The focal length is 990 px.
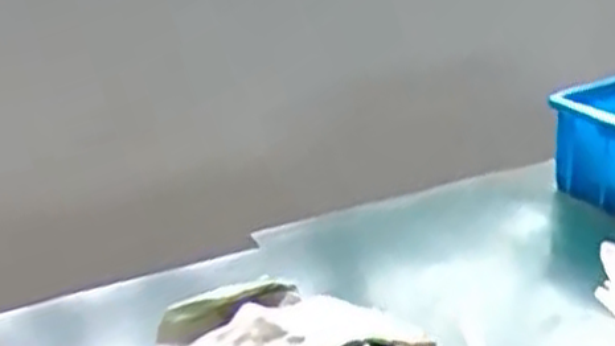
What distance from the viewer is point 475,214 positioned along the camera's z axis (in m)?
0.90

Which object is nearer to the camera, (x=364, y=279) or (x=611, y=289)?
(x=611, y=289)

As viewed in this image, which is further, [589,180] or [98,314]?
[589,180]

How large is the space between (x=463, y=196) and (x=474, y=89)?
0.68m

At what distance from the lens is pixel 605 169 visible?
0.81m

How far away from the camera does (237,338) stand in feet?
2.10

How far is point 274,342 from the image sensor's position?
0.63 metres

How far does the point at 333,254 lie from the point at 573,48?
0.96 meters

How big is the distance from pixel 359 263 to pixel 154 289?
200 millimetres

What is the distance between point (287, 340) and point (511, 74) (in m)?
1.06

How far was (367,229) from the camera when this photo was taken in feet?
2.78

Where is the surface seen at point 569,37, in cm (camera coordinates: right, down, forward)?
(43.9, -22.9, 162.9)

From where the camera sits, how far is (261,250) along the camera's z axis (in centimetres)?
77.6

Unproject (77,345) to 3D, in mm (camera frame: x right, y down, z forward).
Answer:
(-153, 116, 676)

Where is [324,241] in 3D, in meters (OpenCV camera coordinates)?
(0.015, 0.057, 0.825)

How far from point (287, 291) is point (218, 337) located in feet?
0.21

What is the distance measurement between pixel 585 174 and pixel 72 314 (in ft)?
1.44

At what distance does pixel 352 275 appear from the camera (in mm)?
843

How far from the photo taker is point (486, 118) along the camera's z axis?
63.11 inches

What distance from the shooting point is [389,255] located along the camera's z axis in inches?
33.99
